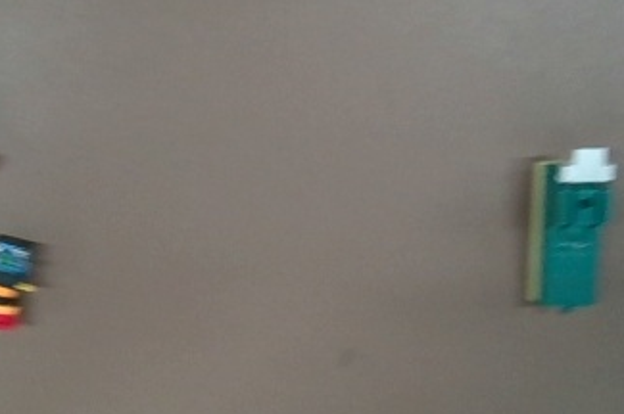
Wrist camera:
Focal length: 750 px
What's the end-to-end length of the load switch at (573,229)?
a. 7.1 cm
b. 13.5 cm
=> b.
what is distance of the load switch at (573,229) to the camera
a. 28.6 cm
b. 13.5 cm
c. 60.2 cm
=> c.
